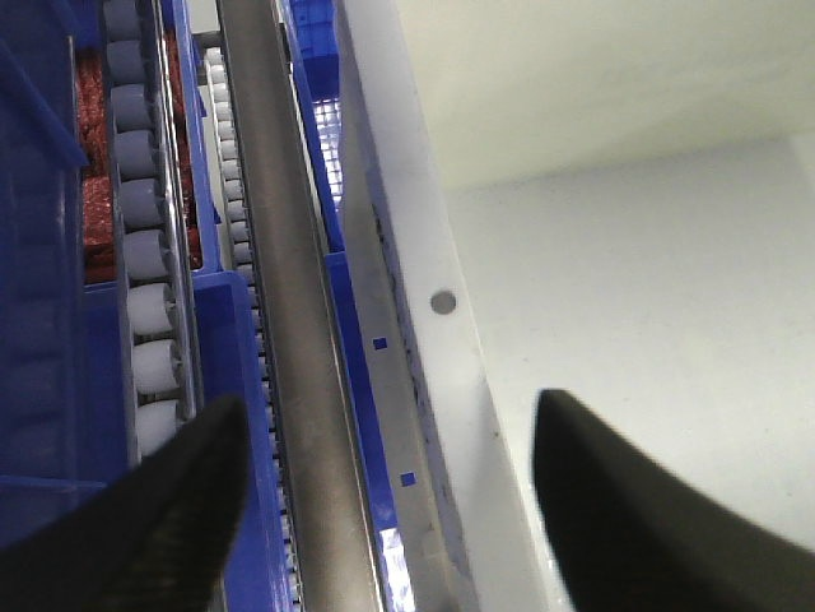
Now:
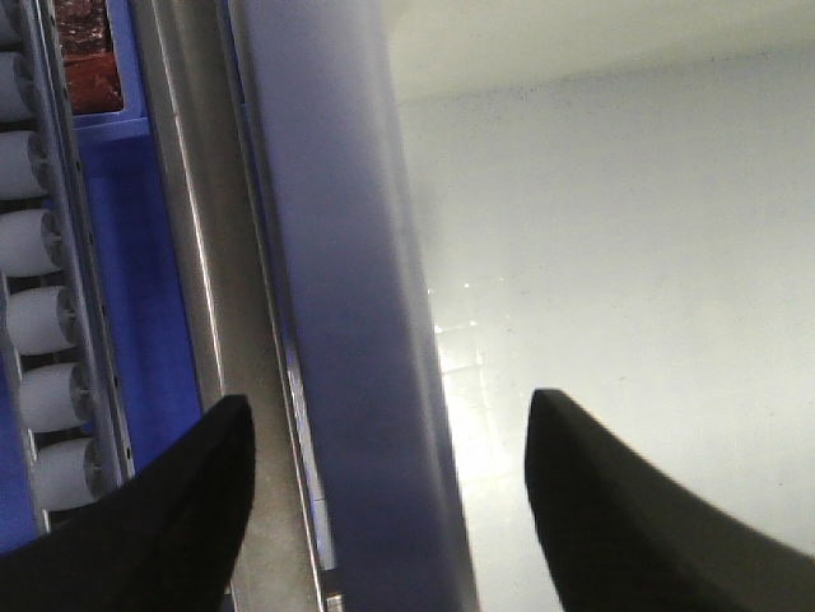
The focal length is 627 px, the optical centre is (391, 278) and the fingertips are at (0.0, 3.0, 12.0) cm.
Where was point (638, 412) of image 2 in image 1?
[644, 428]
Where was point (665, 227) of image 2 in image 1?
[643, 277]
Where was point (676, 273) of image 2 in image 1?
[659, 313]
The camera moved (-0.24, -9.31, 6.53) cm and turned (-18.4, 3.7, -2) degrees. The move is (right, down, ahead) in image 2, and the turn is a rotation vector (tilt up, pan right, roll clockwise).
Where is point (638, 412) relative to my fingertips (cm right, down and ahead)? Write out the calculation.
In image 1: (644, 428)
Lens distortion: small
Corrected for the turn = (644, 428) rotated by (18.4, -3.7, 2) degrees = (590, 230)
Shift in y = 230 − 412 = -182 px
Pixels from centre = 230 − 278 = -48 px
Depth = (focal length × move down − pixels from centre × move ahead) ÷ shift = (627 × (-9.31) − (-48) × 6.53) ÷ (-182) = (-5837.37 − (-313.44)) ÷ (-182) = -5523.93 ÷ (-182) = 30.4 cm
Right of the camera = (x − centre x) × depth ÷ focal length = (638 − 391) × 30.4 ÷ 627 = 12.0 cm
Down from the camera = (y − centre y) × depth ÷ focal length = (412 − 278) × 30.4 ÷ 627 = 6.5 cm
From the fingertips = (right, down, depth) − fingertips = (12.0, 6.5, 30.4) − (0.0, 3.0, 12.0) = (12.0, 3.5, 18.4) cm
Between the fingers? no
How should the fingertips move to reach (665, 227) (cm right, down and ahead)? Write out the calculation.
In image 1: (643, 277)
Lens distortion: small
Corrected for the turn = (643, 277) rotated by (18.4, -3.7, 2) degrees = (612, 80)
Shift in y = 80 − 227 = -147 px
Pixels from centre = 80 − 278 = -198 px
Depth = (focal length × move down − pixels from centre × move ahead) ÷ shift = (627 × (-9.31) − (-198) × 6.53) ÷ (-147) = (-5837.37 − (-1292.94)) ÷ (-147) = -4544.43 ÷ (-147) = 30.9 cm
Right of the camera = (x − centre x) × depth ÷ focal length = (665 − 391) × 30.9 ÷ 627 = 13.5 cm
Down from the camera = (y − centre y) × depth ÷ focal length = (227 − 278) × 30.9 ÷ 627 = -2.5 cm
From the fingertips = (right, down, depth) − fingertips = (13.5, -2.5, 30.9) − (0.0, 3.0, 12.0) = (13.5, -5.5, 18.9) cm
Between the fingers? no
